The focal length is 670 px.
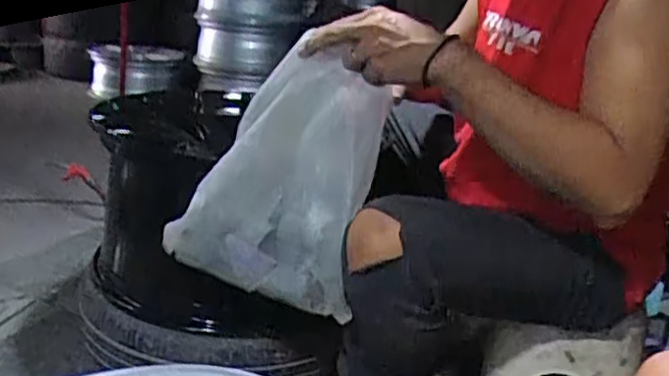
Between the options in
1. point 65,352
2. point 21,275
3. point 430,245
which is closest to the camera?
point 430,245

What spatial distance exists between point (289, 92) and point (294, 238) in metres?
0.17

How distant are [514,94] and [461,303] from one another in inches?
10.71

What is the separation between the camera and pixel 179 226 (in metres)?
0.78

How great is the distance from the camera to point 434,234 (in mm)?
754

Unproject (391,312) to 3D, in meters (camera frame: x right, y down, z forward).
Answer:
(0.064, 0.142, 0.768)

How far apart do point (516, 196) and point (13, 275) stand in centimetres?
97.3

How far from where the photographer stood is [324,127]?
781 mm

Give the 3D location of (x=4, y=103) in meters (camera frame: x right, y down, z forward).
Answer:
(-0.819, -0.209, 1.672)

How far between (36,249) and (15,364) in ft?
1.14

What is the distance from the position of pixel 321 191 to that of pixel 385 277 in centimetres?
13.6

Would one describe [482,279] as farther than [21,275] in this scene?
No

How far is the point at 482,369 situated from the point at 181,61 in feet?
4.27

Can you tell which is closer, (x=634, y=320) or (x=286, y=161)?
(x=286, y=161)

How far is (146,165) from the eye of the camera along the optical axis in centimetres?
96.5

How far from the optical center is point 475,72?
69.3cm

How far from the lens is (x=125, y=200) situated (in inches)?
41.71

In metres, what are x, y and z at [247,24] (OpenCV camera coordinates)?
(-0.235, -0.443, 1.821)

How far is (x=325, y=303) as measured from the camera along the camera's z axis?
776 mm

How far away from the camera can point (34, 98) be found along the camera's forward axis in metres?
1.69

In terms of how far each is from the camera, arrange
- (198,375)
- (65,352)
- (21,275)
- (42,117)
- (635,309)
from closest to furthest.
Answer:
(198,375), (635,309), (65,352), (21,275), (42,117)

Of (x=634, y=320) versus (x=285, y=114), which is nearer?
(x=285, y=114)

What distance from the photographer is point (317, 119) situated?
784 mm
